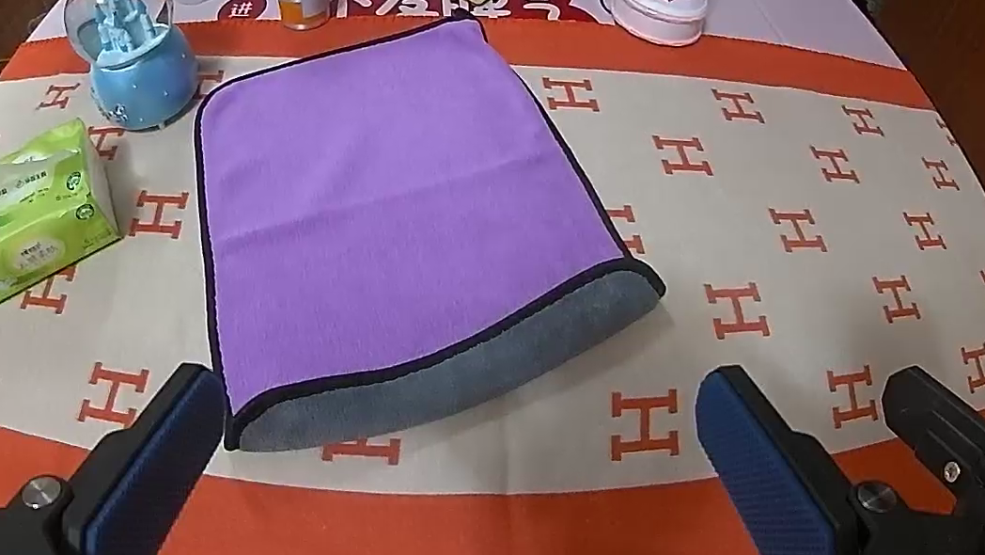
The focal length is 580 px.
> Suppose the picture is shown in a mirror. Does the green tissue pack located at column 31, row 220 then appear on the right?
(A) yes (B) no
A
> Counting pixel rows from the top of the image, which of the green tissue pack located at column 31, row 220 or the snow globe located at column 134, row 60 has the higher row index?
(A) the green tissue pack (B) the snow globe
A
